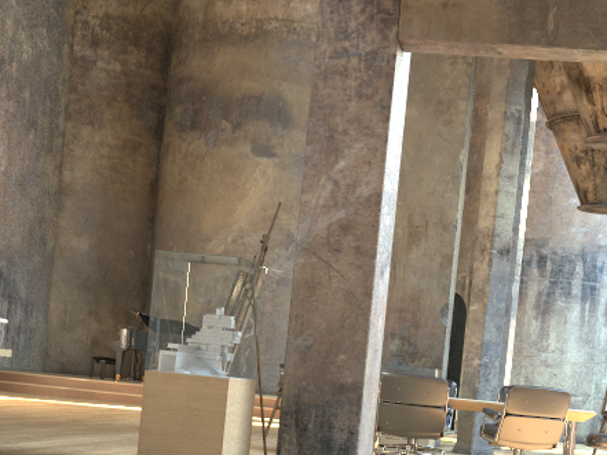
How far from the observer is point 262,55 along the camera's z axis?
23.6 metres

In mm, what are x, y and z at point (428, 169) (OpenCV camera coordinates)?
(1647, -745, 16055)

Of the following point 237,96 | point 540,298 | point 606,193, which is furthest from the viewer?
point 237,96

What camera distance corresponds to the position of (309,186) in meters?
9.15

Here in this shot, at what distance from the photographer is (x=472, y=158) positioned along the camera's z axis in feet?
75.5

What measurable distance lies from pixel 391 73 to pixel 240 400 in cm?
267

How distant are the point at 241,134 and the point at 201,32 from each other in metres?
2.30

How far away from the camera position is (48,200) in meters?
23.9

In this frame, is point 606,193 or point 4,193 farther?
point 4,193

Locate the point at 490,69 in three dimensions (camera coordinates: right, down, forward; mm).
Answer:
(3508, -2922, 23052)

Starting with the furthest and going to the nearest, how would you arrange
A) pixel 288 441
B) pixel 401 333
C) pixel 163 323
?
pixel 163 323 → pixel 401 333 → pixel 288 441

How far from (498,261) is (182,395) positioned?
294 inches

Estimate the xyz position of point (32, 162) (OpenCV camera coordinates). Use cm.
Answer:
(-499, -114, 2311)

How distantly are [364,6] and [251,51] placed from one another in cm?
1458

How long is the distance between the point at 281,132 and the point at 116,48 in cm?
405

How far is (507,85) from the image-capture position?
15073 millimetres

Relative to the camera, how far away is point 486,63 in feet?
75.9

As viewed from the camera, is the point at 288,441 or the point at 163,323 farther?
the point at 163,323

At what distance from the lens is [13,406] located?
16.1 metres

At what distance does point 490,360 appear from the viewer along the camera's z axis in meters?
14.7

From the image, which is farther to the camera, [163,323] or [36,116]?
[163,323]

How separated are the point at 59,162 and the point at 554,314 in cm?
999

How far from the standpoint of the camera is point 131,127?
2510cm
